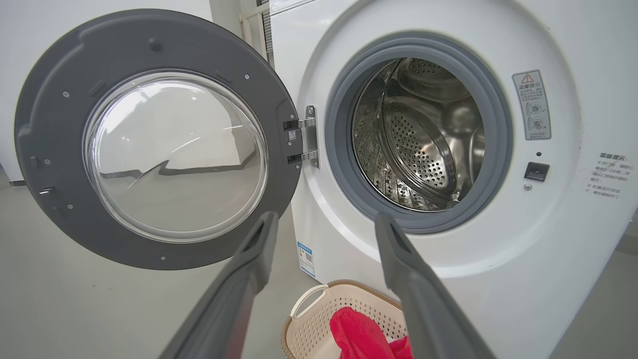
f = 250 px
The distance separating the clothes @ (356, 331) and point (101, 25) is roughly 66.4 centimetres.
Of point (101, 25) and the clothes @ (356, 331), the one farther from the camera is the clothes @ (356, 331).
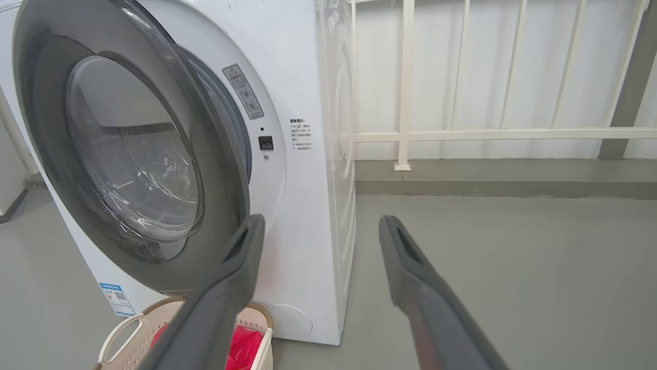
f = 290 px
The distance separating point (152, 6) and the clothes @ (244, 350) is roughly 59.9 centimetres.
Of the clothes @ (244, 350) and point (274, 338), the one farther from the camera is point (274, 338).
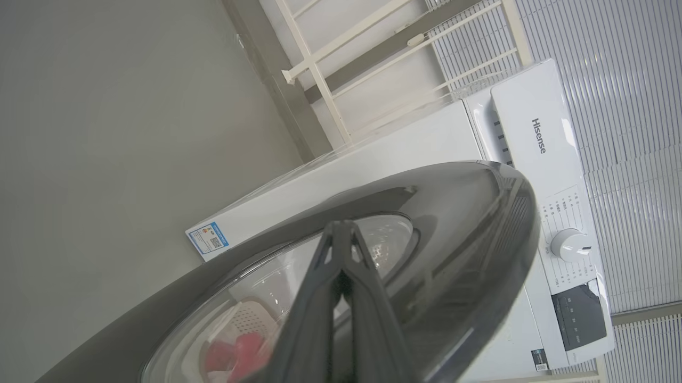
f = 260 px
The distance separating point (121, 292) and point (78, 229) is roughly 15.5 centimetres.
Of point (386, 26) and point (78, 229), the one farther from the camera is point (386, 26).
